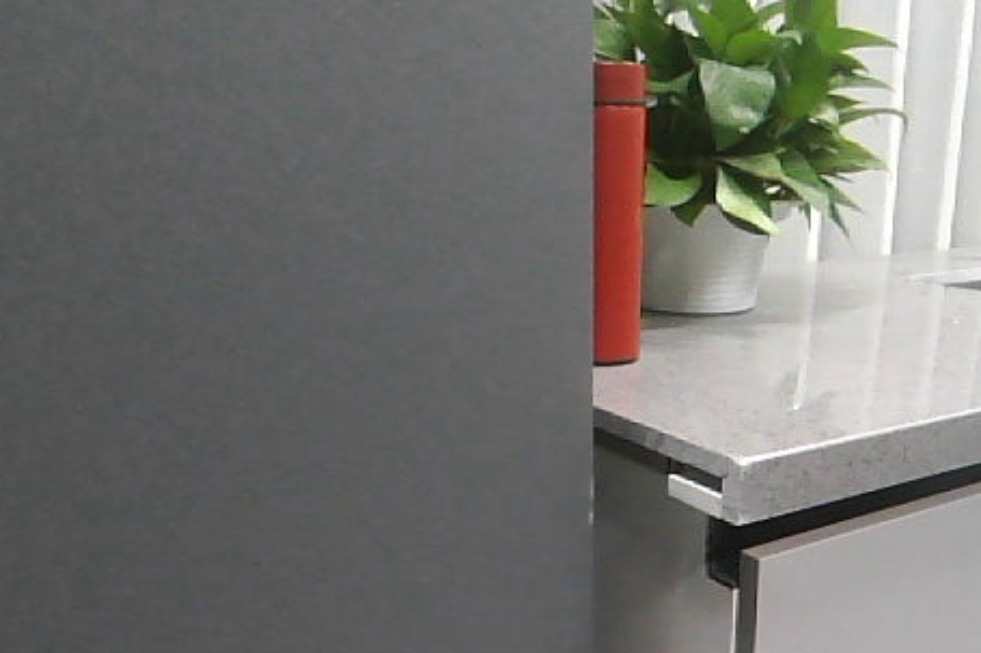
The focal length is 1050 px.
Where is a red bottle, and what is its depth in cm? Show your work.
Location: (619, 205)
Edge pixels: (620, 61), (620, 363)
Apparent span = 363 - 61 = 302 px
True span ≈ 23.5 cm
Depth = focal length * true span / apparent span = 1050 * 23.5 / 302 = 81.7 cm
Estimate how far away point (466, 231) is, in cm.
42.5
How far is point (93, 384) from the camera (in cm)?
34.5
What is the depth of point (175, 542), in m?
0.379
